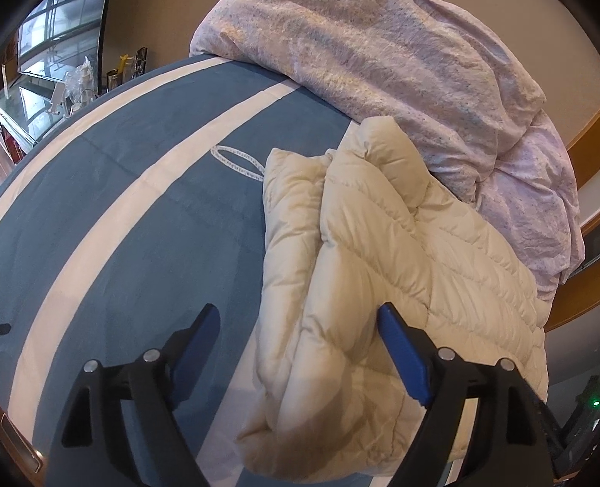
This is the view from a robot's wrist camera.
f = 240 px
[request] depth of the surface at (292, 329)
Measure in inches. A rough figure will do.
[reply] 4 inches
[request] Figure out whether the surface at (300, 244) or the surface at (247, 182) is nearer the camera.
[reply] the surface at (300, 244)
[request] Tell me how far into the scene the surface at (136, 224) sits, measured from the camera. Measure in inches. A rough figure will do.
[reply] 5 inches
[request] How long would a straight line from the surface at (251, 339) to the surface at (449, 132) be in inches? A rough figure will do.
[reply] 17 inches
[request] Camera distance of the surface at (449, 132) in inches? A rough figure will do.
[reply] 13 inches
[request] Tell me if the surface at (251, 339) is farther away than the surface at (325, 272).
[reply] yes
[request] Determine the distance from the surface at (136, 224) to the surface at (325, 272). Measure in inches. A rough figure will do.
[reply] 5 inches
